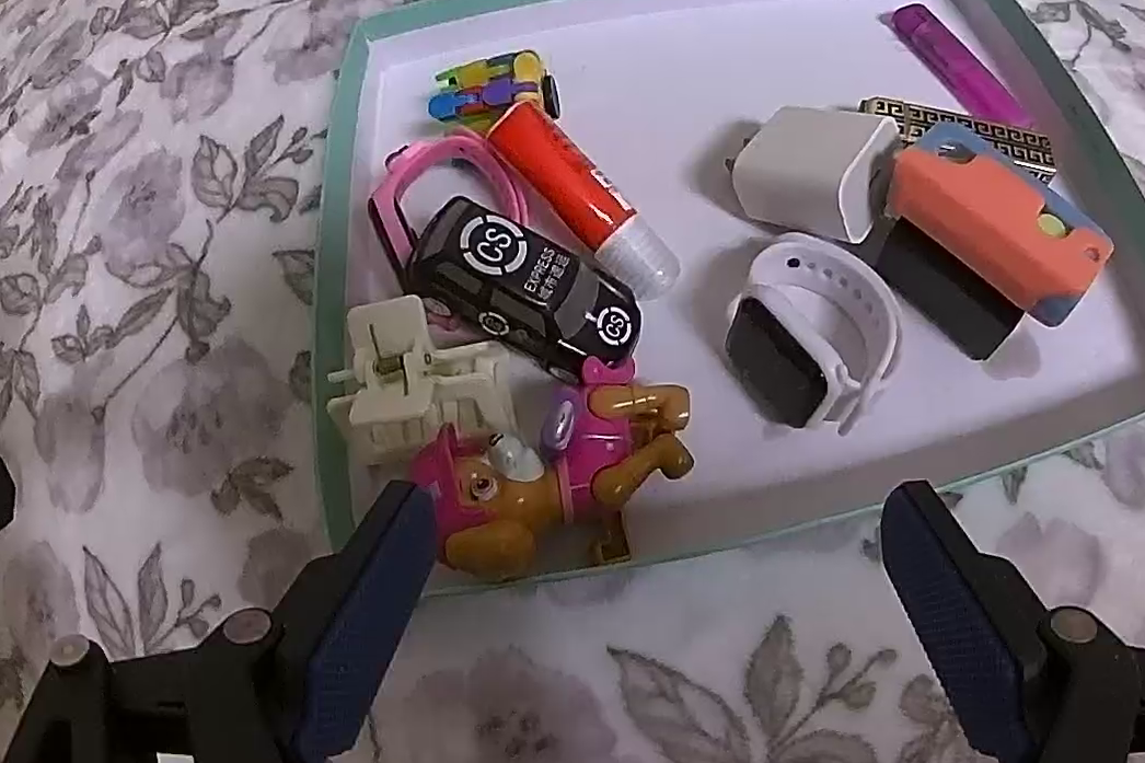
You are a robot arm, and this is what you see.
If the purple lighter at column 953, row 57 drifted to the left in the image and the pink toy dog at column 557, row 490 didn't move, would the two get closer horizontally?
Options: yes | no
yes
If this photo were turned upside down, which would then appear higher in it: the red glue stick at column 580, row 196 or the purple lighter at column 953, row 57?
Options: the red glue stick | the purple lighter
the red glue stick
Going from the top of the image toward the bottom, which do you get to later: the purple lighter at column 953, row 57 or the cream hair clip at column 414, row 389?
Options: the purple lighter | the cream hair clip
the cream hair clip
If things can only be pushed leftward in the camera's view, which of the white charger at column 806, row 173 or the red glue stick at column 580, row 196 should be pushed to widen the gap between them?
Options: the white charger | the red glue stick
the red glue stick
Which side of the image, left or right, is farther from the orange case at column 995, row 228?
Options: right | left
left
